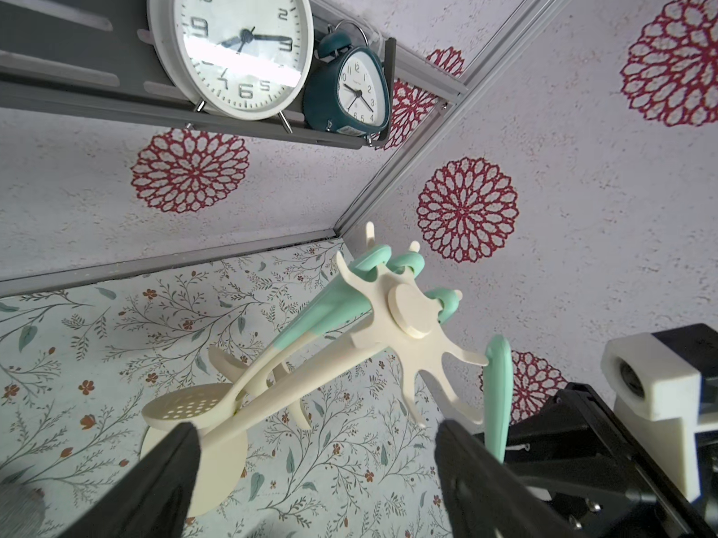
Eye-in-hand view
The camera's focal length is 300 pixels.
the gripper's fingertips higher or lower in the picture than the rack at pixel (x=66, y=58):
Lower.
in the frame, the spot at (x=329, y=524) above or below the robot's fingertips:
Below.
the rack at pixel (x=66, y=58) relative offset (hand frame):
Left 15.1 cm, up 11.1 cm, forward 14.7 cm.
